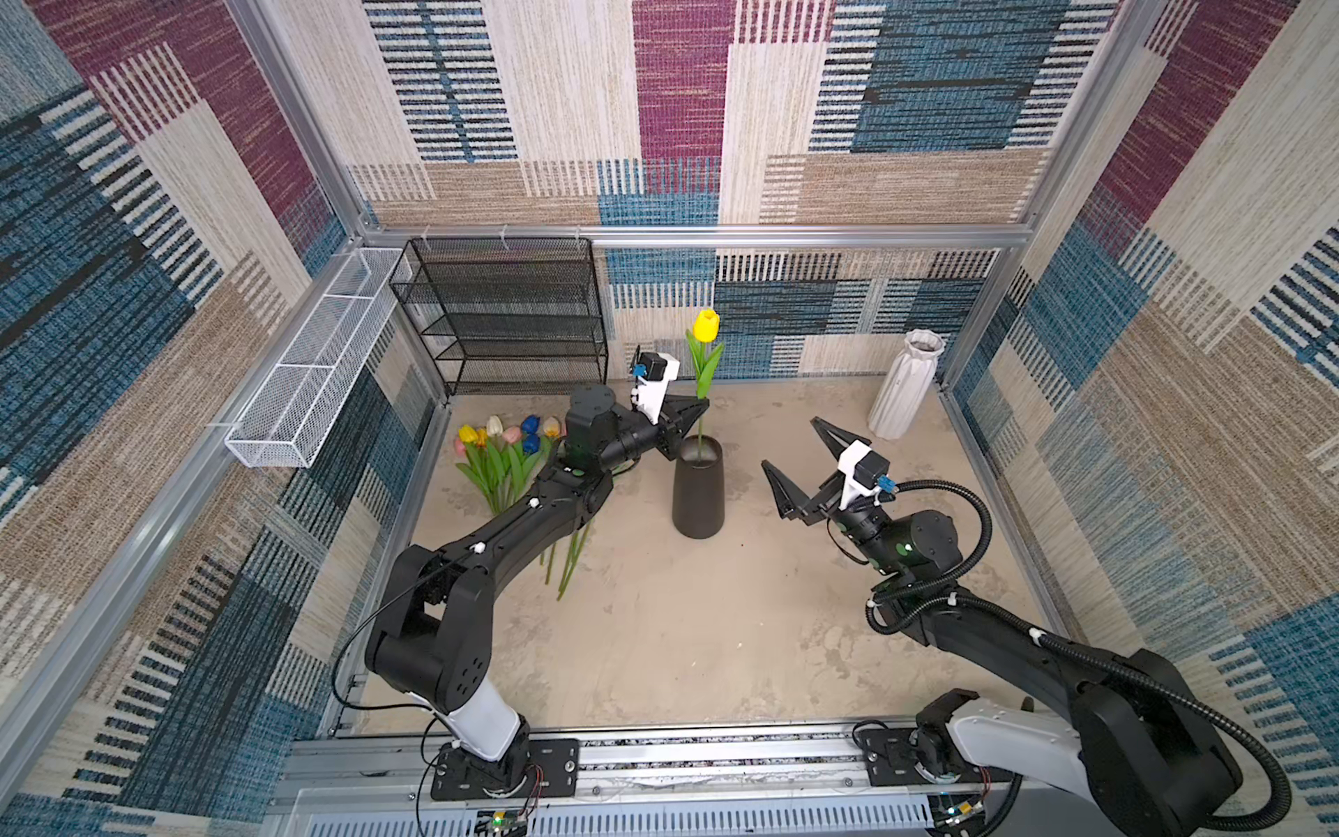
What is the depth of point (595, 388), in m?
0.672
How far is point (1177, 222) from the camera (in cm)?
70.2
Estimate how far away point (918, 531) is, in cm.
58.3
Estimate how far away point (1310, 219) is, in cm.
55.4
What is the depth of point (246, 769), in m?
0.691
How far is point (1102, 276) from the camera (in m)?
0.825
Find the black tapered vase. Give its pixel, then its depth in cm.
(698, 493), 94.2 cm
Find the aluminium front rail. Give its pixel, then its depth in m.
(629, 766), 0.757 m
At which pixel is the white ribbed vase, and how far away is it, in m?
(897, 402), 1.046 m
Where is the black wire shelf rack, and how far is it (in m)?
(494, 316), 1.122 m
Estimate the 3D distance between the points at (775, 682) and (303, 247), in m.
1.001
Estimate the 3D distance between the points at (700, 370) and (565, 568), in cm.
44.5
